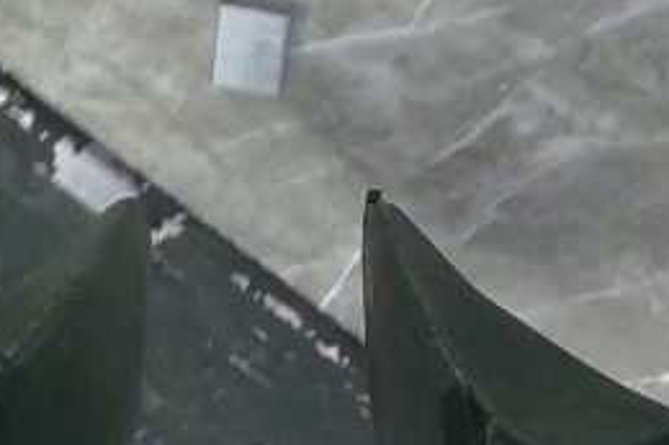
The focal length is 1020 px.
**Width of the loose staple strip please. I need it in mm. A rough figure will do.**
12 mm

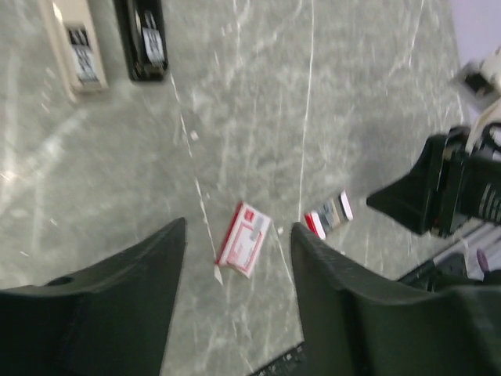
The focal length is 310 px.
**Width of the red-and-white staple box sleeve please.
(1) 79 mm
(2) 40 mm**
(2)

